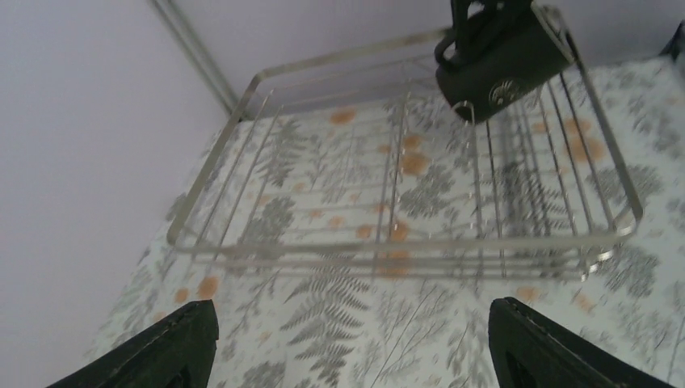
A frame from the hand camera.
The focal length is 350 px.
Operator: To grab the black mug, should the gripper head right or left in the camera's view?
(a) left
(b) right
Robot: b
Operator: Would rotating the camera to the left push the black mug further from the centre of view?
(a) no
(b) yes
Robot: b
